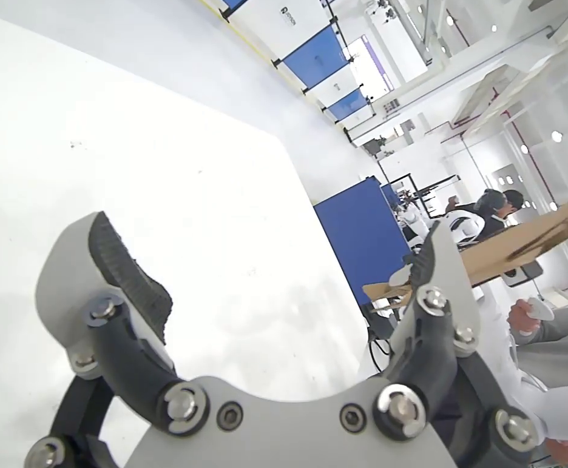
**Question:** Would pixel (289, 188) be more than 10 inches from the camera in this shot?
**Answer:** Yes.

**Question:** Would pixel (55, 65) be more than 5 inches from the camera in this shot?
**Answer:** Yes.

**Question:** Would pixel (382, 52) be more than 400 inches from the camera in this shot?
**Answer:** No.

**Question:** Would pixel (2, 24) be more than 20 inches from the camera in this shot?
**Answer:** No.

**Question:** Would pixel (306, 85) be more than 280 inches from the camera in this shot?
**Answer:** No.

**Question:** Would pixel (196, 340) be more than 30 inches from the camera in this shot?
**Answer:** No.

